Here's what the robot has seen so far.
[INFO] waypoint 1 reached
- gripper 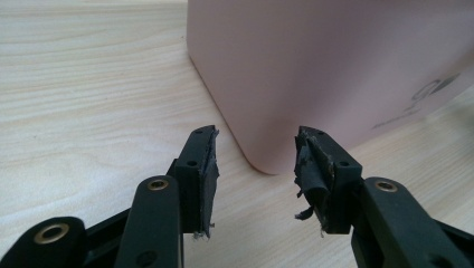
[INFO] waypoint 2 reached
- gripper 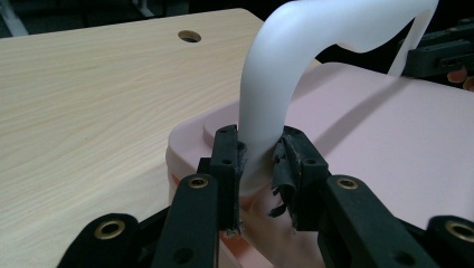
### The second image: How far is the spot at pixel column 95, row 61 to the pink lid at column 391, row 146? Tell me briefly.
43.1 cm

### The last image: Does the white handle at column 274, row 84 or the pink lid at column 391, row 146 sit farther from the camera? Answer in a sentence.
The pink lid, it's more distant.

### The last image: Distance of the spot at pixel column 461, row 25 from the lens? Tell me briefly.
About 21.9 cm.

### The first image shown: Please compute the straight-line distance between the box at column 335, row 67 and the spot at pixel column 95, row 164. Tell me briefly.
roughly 13.7 cm

